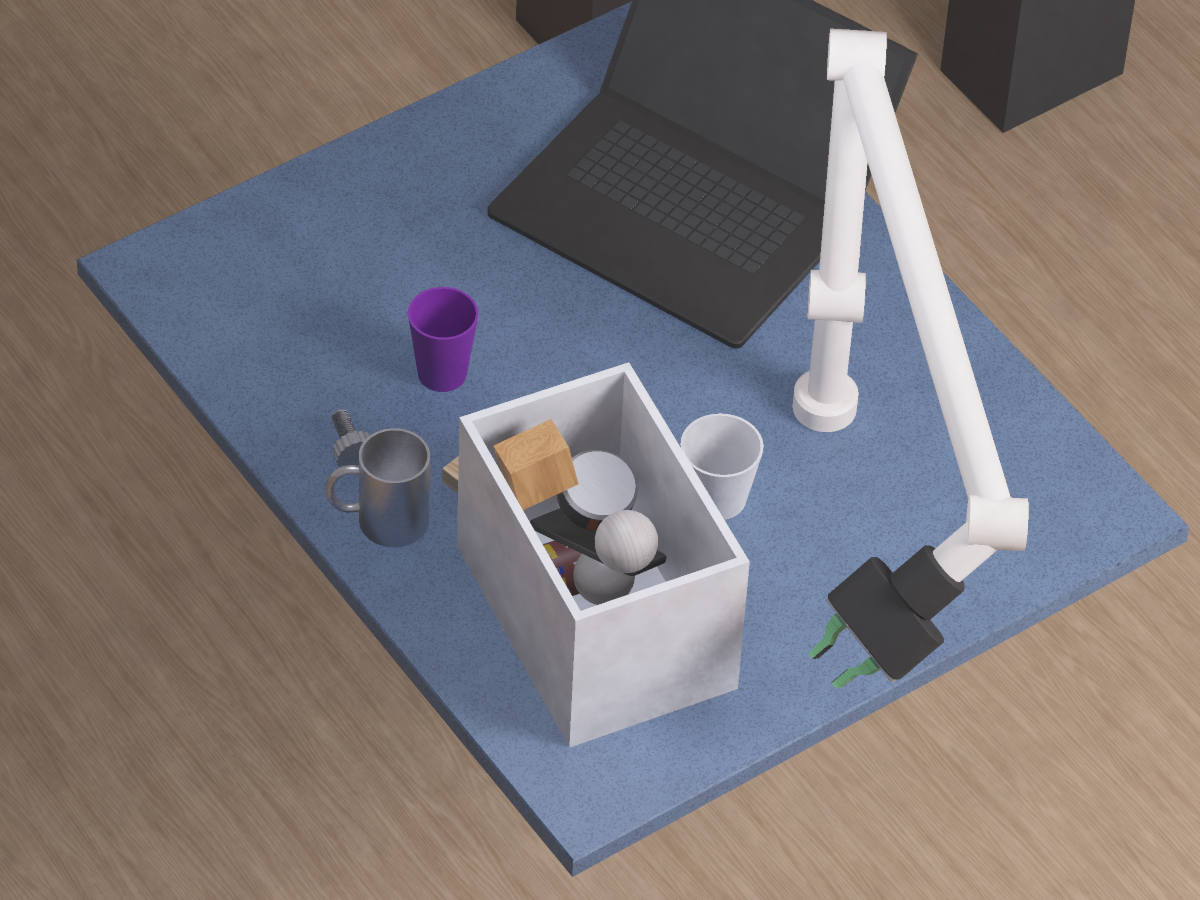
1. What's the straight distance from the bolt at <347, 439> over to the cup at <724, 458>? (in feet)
Just about 1.4 feet.
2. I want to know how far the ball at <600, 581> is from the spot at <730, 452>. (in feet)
Looks like 0.9 feet.
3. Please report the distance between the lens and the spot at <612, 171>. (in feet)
It's about 19.0 feet away.
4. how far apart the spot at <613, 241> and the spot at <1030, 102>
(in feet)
approx 4.3 feet
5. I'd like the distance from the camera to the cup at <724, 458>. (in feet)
Looks like 18.0 feet.
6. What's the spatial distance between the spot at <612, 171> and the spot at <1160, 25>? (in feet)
It comes to 4.9 feet.
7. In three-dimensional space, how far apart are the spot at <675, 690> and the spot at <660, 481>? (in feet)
approx 0.8 feet
